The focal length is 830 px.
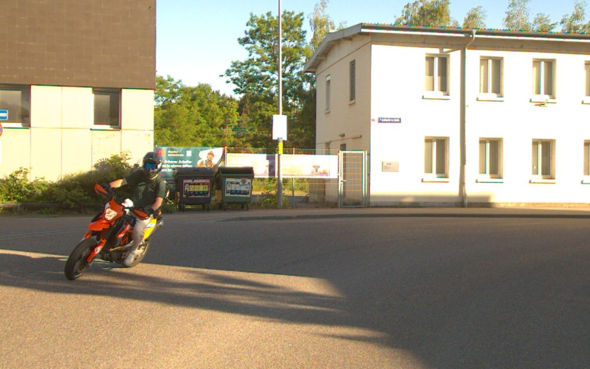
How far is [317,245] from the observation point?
16656 mm

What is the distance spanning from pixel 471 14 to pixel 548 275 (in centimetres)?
5740

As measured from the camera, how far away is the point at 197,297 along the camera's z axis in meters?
9.83

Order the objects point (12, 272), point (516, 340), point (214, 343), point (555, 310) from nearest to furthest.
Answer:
1. point (214, 343)
2. point (516, 340)
3. point (555, 310)
4. point (12, 272)

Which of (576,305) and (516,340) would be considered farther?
(576,305)

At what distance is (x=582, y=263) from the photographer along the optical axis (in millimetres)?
14969

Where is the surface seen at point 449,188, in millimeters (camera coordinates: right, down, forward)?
(5932, 151, 31601)

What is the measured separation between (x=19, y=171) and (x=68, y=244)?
13.4m

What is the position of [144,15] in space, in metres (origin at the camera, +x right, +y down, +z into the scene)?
(-5.17, -5.56, 28.55)

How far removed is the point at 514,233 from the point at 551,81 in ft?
41.4

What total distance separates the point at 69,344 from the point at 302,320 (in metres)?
2.53

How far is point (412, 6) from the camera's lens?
70865 millimetres

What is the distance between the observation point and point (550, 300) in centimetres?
1052

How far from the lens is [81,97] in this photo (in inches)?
1105

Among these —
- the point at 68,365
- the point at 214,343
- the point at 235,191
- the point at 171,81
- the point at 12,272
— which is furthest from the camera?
the point at 171,81

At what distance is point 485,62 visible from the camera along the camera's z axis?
32.2 m

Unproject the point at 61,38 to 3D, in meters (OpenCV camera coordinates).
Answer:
(-7.78, -4.66, 27.79)

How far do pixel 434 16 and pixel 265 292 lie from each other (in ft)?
183

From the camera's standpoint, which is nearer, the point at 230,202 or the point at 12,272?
the point at 12,272

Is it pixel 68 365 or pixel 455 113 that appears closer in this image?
pixel 68 365

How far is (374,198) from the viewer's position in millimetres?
31155

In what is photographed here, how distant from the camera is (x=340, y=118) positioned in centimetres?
3655

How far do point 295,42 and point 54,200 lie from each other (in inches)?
1598
